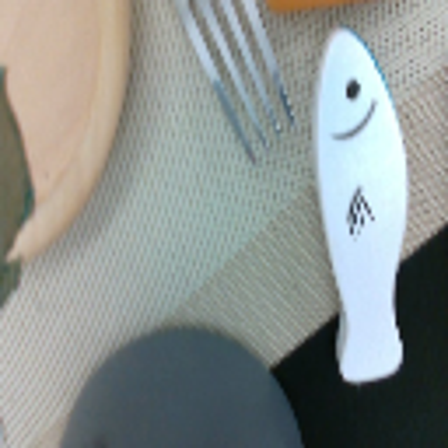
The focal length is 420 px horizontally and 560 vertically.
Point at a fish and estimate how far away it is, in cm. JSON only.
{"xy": [358, 141], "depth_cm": 15.6}
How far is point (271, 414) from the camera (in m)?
0.184
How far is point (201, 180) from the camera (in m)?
0.166
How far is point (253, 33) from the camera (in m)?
0.153
